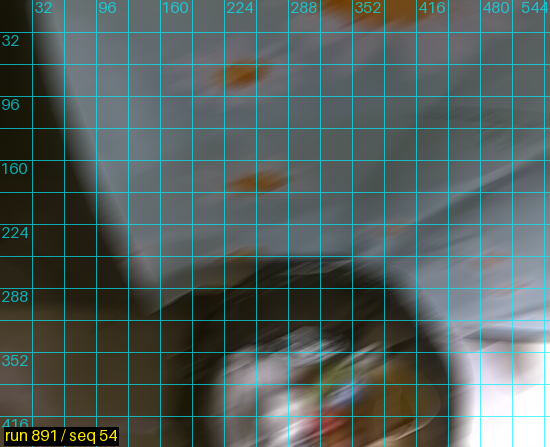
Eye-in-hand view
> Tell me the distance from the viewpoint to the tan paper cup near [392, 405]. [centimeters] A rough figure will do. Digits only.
40
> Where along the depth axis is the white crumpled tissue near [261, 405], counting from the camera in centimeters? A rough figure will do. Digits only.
40
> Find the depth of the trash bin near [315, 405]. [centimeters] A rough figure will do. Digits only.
41
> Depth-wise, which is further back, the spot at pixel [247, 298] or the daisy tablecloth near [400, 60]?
spot at pixel [247, 298]
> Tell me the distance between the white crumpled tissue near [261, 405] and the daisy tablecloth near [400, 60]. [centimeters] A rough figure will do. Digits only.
34
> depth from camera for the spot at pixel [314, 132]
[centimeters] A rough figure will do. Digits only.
17
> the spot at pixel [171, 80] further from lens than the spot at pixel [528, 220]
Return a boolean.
False
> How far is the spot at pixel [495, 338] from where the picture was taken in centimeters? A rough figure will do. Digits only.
99
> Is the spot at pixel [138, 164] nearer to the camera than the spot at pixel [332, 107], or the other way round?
spot at pixel [332, 107]
